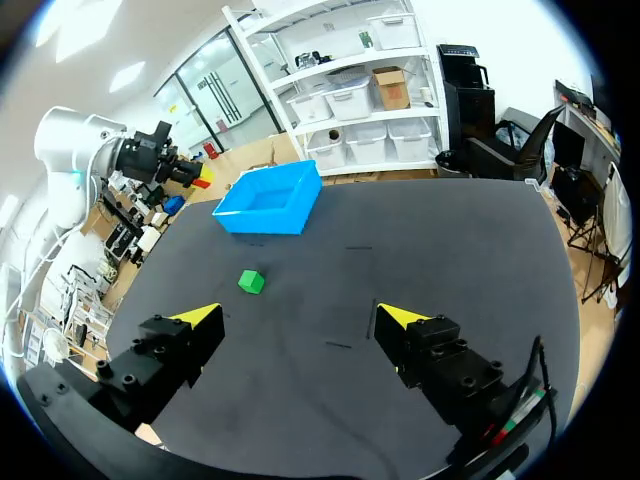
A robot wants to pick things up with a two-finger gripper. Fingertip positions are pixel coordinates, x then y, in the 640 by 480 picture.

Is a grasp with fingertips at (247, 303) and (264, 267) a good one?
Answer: Yes

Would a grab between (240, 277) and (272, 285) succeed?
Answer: Yes

